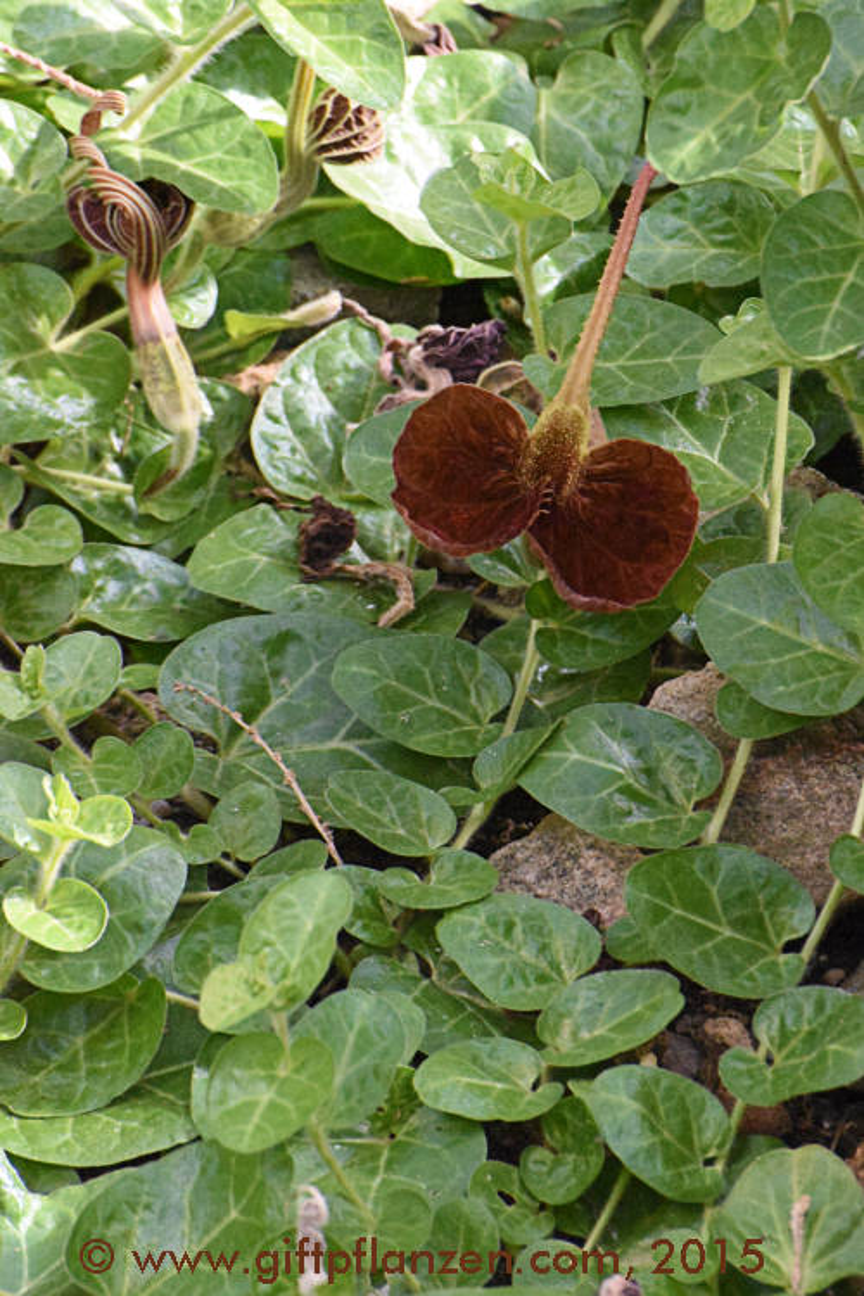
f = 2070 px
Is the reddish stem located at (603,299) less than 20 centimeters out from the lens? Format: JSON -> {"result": false}
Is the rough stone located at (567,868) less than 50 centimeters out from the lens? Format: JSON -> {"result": true}
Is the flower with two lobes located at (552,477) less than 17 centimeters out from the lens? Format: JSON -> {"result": false}
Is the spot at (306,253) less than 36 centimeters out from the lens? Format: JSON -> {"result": false}
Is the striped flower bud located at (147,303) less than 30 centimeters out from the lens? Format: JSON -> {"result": false}
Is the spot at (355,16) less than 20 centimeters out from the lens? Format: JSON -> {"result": false}
